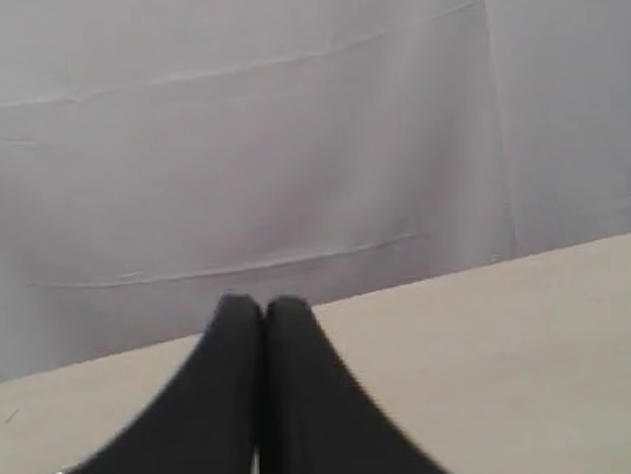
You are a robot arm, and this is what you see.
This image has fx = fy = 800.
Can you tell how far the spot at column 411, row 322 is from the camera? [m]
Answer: 0.655
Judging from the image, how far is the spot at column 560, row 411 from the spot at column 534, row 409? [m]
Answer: 0.015
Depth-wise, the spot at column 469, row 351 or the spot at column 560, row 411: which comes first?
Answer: spot at column 560, row 411
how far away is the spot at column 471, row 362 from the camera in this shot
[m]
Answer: 0.582
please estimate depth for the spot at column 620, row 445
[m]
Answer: 0.473
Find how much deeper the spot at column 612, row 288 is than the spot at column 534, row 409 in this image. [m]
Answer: 0.093
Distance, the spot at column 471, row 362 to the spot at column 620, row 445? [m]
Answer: 0.127
